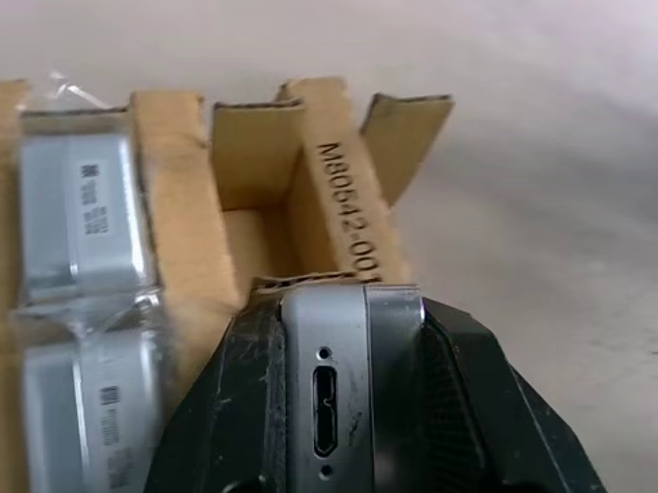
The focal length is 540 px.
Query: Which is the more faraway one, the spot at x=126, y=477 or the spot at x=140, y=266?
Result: spot at x=140, y=266
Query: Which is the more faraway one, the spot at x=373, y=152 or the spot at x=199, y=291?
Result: spot at x=373, y=152
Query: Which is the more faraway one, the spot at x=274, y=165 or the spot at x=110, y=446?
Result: spot at x=274, y=165
